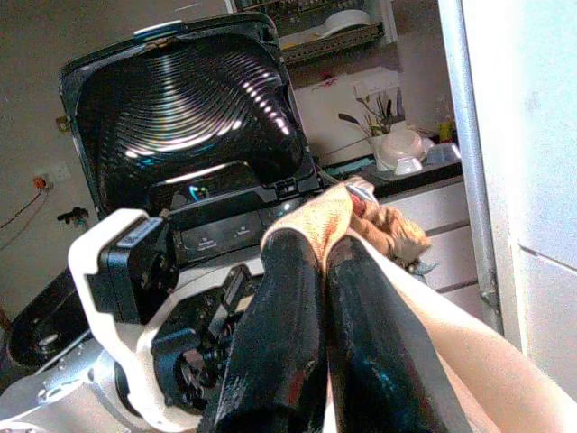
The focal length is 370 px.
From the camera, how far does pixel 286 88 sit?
762 millimetres

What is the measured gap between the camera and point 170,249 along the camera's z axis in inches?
7.23

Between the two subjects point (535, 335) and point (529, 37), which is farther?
point (535, 335)

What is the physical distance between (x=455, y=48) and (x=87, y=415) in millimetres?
398

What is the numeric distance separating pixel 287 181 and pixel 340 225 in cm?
65.8

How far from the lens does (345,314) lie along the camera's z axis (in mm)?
67

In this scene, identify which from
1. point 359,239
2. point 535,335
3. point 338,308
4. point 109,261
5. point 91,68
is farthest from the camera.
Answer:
point 91,68

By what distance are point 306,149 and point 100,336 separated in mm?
613

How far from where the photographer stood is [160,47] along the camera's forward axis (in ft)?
2.39

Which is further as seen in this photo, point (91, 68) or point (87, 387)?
point (91, 68)

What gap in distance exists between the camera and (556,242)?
30.0 centimetres

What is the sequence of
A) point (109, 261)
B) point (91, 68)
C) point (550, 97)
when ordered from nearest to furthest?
point (109, 261)
point (550, 97)
point (91, 68)

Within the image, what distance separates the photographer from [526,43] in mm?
273

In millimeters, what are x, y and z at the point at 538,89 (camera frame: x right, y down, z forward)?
(192, -91, 273)

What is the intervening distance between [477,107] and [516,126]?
0.124ft

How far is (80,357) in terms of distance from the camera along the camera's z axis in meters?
0.20

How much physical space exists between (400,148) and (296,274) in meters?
1.05

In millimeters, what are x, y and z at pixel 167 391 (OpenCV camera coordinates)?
(-54, 83, 166)

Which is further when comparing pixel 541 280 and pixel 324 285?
pixel 541 280

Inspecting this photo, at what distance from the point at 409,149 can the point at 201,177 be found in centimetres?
59.7

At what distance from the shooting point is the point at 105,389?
181 mm

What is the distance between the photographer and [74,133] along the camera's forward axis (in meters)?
0.78

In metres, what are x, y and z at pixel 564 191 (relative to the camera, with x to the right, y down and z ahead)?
(0.215, -0.015, 0.277)
